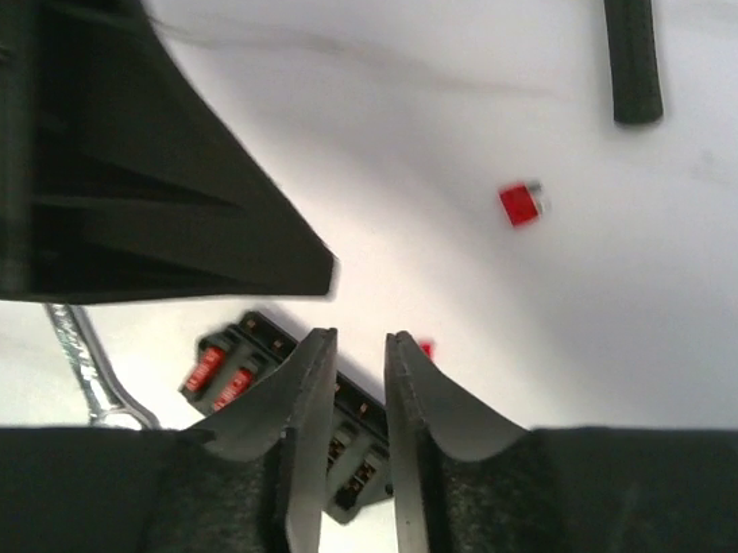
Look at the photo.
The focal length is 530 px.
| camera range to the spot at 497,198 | 24.3 centimeters |
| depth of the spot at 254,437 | 7.3 centimeters |
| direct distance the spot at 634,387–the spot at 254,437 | 20.5 centimeters |
